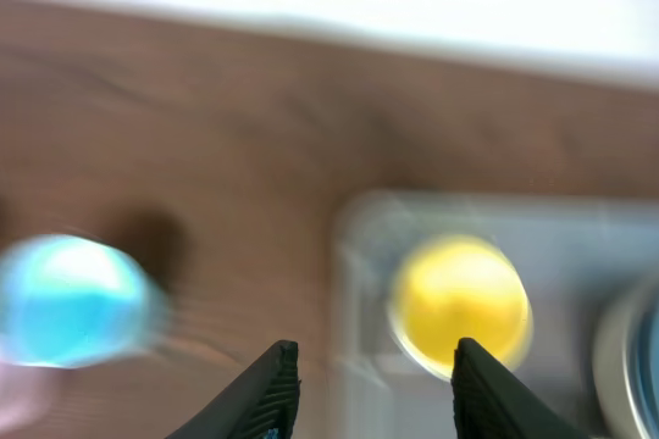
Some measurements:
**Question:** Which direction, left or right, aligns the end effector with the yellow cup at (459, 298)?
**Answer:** Right.

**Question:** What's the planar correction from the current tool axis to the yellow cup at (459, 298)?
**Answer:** Right by 5.3 cm, then down by 6.5 cm.

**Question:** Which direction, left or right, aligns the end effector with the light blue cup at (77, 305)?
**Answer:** Left.

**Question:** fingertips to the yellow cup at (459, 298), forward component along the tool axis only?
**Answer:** About 11.0 cm.

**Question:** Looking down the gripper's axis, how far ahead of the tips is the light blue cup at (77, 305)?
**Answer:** About 12.7 cm.

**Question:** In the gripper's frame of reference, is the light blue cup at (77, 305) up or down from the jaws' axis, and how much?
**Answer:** Down by 8.5 cm.

